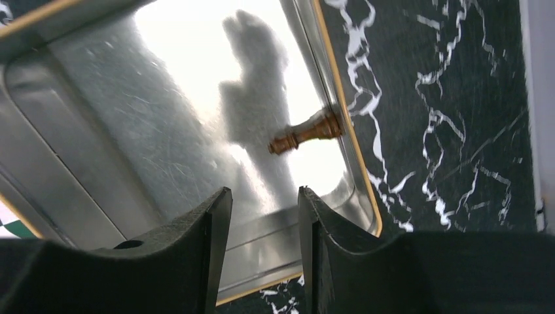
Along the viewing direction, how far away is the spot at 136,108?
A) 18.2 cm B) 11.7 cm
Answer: A
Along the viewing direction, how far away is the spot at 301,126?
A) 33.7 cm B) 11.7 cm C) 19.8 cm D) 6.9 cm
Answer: C
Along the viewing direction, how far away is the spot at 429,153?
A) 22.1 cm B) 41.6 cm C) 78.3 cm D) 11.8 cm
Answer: A
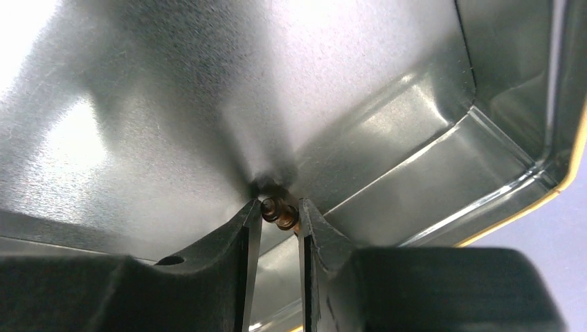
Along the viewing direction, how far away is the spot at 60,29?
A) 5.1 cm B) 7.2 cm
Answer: B
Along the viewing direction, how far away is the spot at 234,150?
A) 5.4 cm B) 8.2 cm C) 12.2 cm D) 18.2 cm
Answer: C
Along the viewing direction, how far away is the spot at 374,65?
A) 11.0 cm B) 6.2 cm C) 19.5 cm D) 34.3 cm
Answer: A
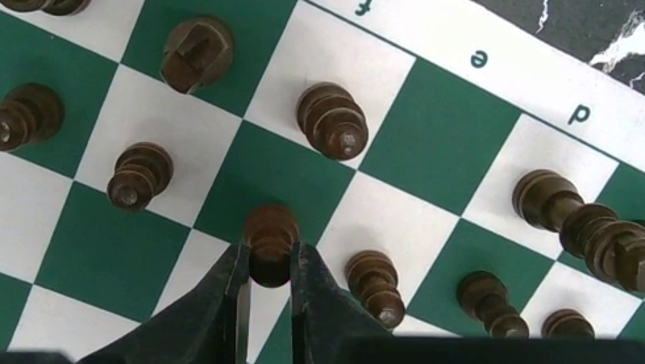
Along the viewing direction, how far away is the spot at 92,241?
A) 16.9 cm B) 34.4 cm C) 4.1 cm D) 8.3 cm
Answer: A
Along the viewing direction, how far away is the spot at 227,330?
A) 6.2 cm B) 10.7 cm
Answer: B
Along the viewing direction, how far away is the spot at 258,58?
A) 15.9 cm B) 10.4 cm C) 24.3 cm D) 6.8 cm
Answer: A
